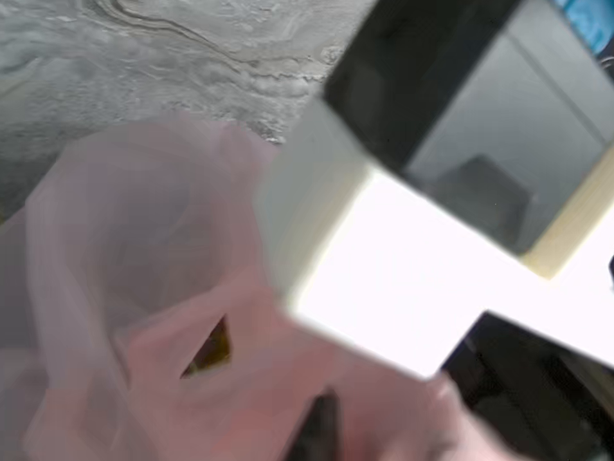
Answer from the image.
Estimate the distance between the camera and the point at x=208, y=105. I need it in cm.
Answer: About 33.5 cm.
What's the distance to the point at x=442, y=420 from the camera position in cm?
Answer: Close to 8.3 cm.
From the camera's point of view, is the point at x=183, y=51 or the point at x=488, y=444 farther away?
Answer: The point at x=183, y=51 is further.
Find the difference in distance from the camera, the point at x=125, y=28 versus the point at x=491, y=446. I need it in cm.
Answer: The point at x=125, y=28 sits 24.0 cm further back.
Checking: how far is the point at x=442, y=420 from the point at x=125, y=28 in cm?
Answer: It's about 32.6 cm.
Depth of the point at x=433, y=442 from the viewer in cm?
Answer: Its depth is about 8.0 cm.
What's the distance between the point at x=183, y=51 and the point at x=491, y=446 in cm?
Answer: I get 32.9 cm.
